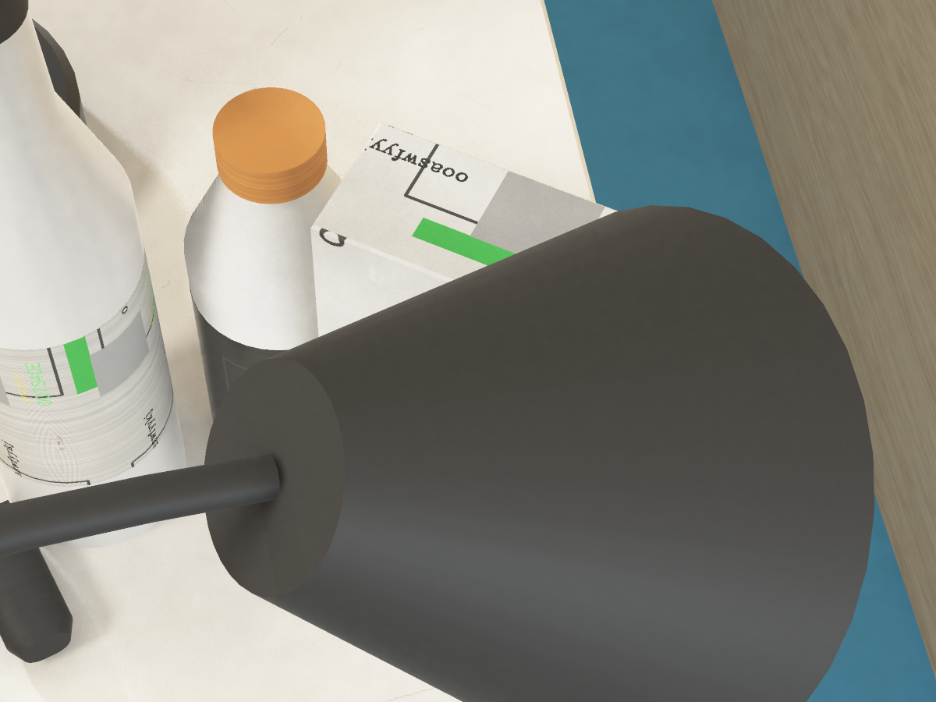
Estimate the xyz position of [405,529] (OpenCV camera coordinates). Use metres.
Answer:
(-0.010, 0.029, 0.289)

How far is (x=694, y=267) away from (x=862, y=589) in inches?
42.32

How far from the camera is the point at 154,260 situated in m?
0.65

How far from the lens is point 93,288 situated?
18.81 inches

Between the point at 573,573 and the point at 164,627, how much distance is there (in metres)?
0.29

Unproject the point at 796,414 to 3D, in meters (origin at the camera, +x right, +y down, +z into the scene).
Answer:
(0.058, 0.011, 0.315)

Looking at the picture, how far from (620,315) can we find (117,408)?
247 millimetres

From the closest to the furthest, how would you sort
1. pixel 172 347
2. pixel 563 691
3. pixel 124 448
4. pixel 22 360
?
1. pixel 563 691
2. pixel 22 360
3. pixel 124 448
4. pixel 172 347

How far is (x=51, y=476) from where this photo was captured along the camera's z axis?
0.54 meters

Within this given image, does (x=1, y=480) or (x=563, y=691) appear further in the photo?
(x=1, y=480)

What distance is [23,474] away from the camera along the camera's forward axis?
1.799ft

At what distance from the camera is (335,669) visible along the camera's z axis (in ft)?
1.84

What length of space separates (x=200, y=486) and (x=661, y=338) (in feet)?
0.28

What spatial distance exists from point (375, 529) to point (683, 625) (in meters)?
0.06

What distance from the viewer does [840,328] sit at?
4.718 ft

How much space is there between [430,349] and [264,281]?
0.656 ft

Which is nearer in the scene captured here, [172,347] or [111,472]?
[111,472]

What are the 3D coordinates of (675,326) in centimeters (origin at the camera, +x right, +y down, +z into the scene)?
(3.7, -0.4, 31.7)

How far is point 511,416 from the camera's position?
29.7cm

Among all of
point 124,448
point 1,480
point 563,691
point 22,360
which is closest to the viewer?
point 563,691

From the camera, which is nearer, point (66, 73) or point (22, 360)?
point (22, 360)

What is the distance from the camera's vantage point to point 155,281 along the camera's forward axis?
643 millimetres

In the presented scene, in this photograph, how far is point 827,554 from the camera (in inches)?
12.39
